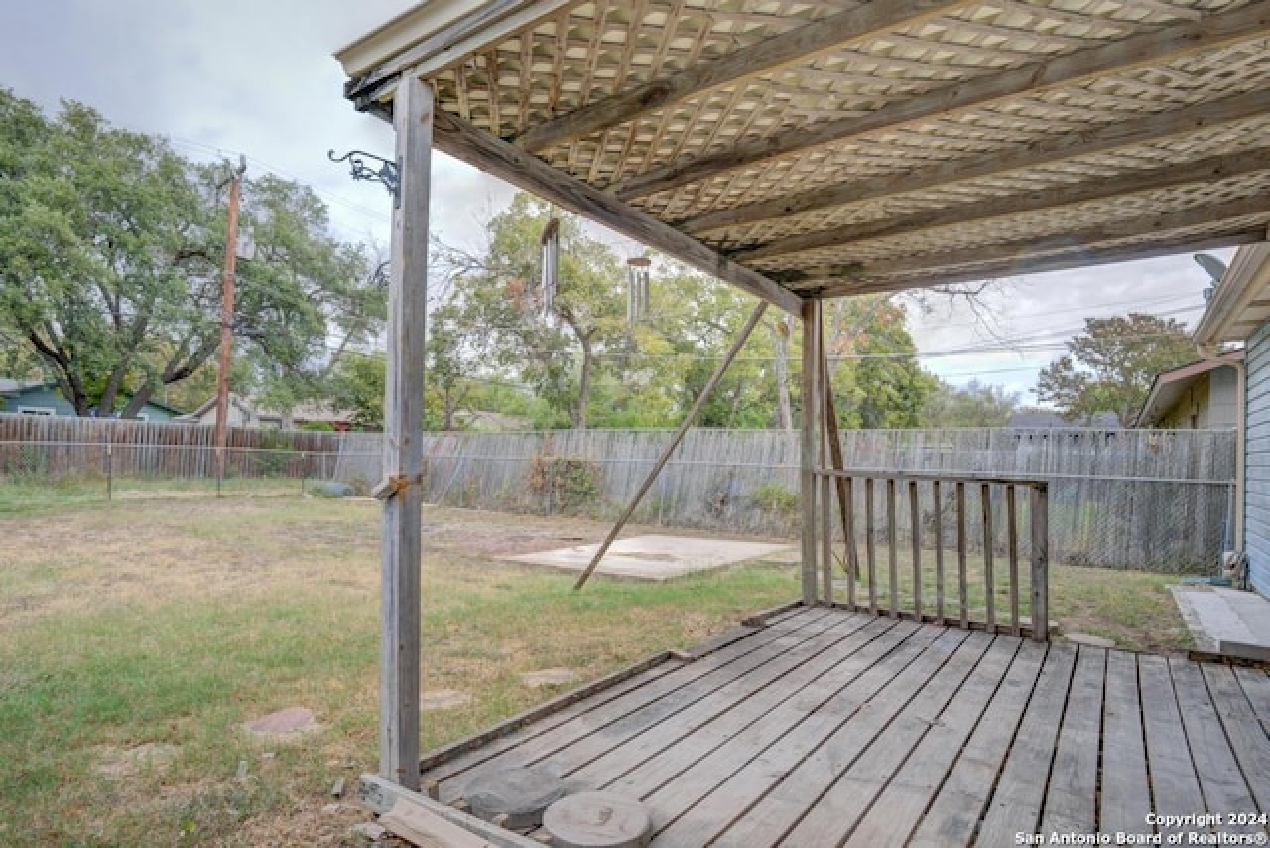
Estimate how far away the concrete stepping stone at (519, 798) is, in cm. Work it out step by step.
Edge pixels: (462, 793), (566, 793)
True size ≈ 26.3 cm
Size in pixels = 566 - 462 = 104 px
Focal length ≈ 680 px
Distance from the camera = focal length × true size / size in pixels = 680 × 26.3 / 104 = 172.0 cm
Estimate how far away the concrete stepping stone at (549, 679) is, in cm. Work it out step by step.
Edge pixels: (521, 680), (577, 674)
True size ≈ 25.2 cm
Size in pixels = √((577 - 521)² + (680 - 674)²) = 56 px
Distance from the camera = focal length × true size / size in pixels = 680 × 25.2 / 56 = 306.0 cm
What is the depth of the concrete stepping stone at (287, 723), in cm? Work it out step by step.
Edge pixels: (246, 730), (313, 713)
True size ≈ 26.0 cm
Size in pixels = √((313 - 246)² + (730 - 713)²) = 69 px
Distance from the camera = focal length × true size / size in pixels = 680 × 26.0 / 69 = 256.2 cm
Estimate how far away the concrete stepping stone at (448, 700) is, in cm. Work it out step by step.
Edge pixels: (420, 701), (470, 697)
True size ≈ 20.6 cm
Size in pixels = √((470 - 420)² + (701 - 697)²) = 50 px
Distance from the camera = focal length × true size / size in pixels = 680 × 20.6 / 50 = 280.2 cm
